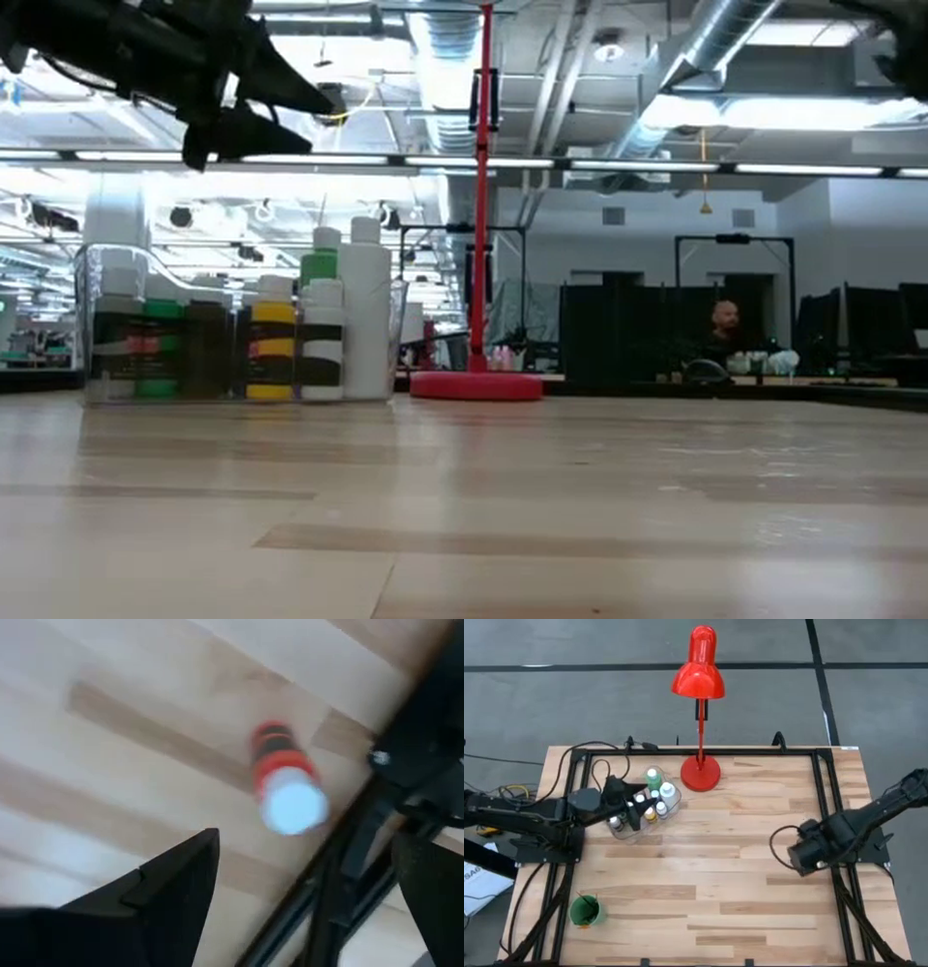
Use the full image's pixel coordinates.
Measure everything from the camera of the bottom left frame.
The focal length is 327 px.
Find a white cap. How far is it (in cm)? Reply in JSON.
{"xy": [287, 793], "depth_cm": 14.9}
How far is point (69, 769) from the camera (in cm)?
22.9
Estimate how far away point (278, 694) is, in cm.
22.3
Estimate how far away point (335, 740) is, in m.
0.242
